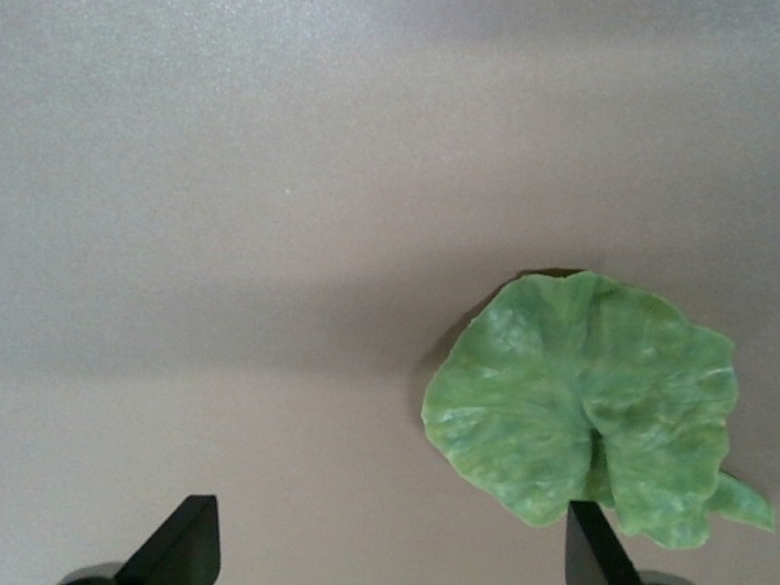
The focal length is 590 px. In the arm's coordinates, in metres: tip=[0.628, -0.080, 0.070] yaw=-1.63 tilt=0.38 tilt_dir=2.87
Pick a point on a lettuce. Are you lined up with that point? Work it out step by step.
Lettuce: at (588, 398)
Spot straight below the gripper: (420, 378)
Gap right in the image ≈ 0.065 m
Gap up in the image ≈ -0.004 m
Image right, in the arm's axes = (cos(yaw), sin(yaw)) = (cos(-1.63), sin(-1.63)) = (-0.059, -0.998)
Image up, in the arm's axes = (-sin(yaw), cos(yaw)) = (0.998, -0.059)
Move = gap right * image right + gap up * image up = 0.065 * (-0.059, -0.998) + (-0.004) * (0.998, -0.059) = (-0.008, -0.065) m
Goal = tip + move = (0.628, -0.080) + (-0.008, -0.065) = (0.620, -0.145) m
Distance to move = sqrt((-0.008)^2 + (-0.065)^2) = 0.065 m
Lined up (within 0.02 m)? 0.065 >= 0.02, so no
